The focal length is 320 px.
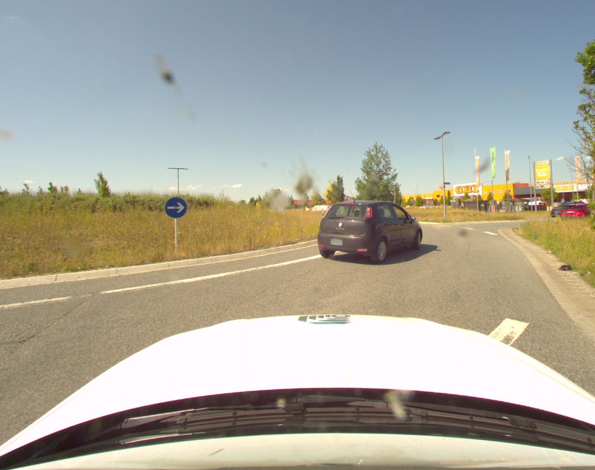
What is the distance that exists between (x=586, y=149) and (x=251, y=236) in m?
10.7

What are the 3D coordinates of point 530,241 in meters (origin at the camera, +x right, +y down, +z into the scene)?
(7.98, 0.24, 10.47)

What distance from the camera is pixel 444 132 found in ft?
77.3

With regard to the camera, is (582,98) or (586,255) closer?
(586,255)

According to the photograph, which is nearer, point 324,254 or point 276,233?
point 324,254

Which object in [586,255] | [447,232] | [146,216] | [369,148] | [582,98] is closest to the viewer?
[586,255]

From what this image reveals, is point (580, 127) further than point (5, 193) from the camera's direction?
No

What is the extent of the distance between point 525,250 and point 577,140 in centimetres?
380

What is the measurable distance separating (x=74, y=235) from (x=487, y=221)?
26236mm

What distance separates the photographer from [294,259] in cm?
821

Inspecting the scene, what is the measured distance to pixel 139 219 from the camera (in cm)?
1231

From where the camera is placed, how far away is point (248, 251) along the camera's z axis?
907 centimetres

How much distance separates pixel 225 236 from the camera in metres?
11.3

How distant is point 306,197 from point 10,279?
71789 mm

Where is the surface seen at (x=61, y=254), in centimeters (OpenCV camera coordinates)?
(-617, 44, 901)

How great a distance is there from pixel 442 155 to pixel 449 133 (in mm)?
1857

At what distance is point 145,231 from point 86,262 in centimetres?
238

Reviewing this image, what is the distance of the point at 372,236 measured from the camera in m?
7.05

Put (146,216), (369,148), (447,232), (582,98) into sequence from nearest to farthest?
(582,98), (146,216), (447,232), (369,148)

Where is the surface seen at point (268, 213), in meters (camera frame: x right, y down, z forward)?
(-1.46, -1.15, 17.02)

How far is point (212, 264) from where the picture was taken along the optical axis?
7829mm

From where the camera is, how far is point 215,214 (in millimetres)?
14862

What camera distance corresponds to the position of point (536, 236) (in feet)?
36.8
